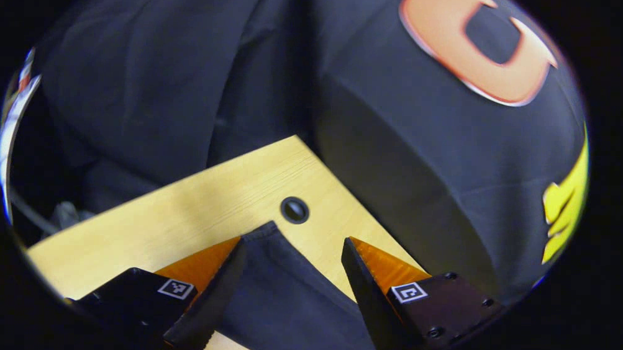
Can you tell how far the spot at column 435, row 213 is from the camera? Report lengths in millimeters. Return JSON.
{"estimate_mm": 317}
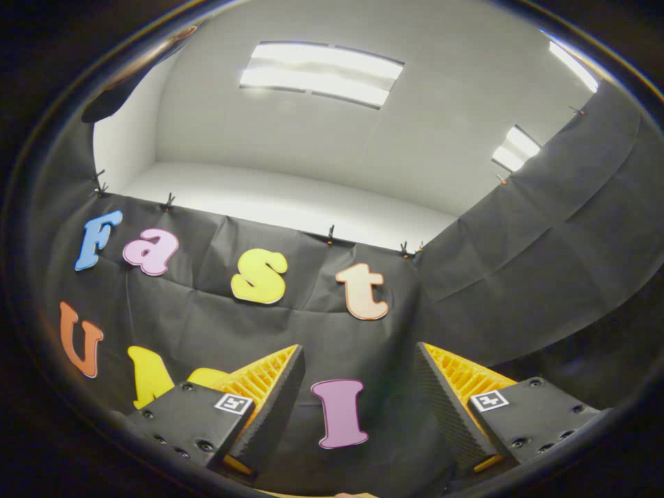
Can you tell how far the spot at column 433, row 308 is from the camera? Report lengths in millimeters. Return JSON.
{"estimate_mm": 1050}
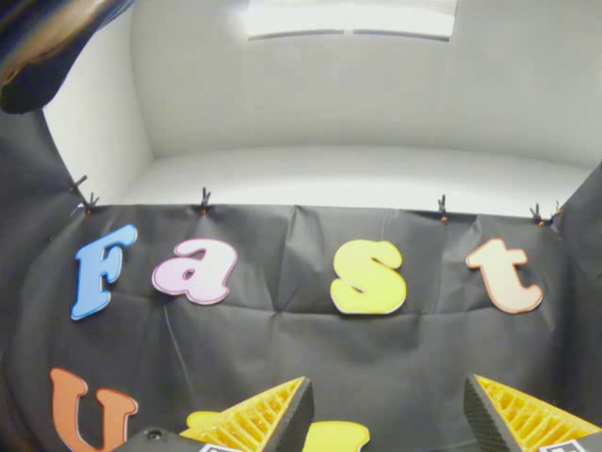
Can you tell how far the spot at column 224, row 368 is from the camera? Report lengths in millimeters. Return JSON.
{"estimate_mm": 666}
